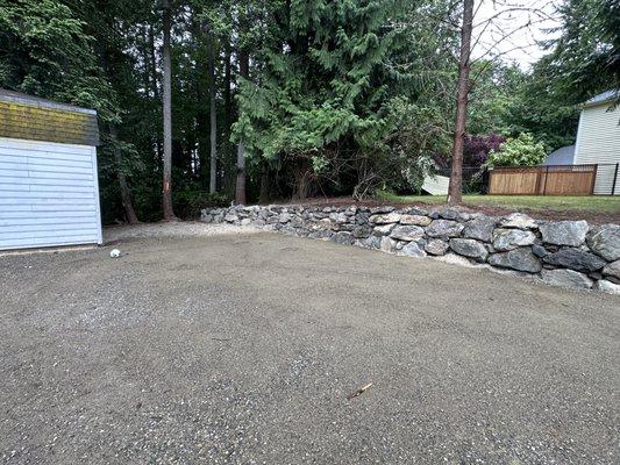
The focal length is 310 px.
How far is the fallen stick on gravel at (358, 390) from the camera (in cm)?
183.9
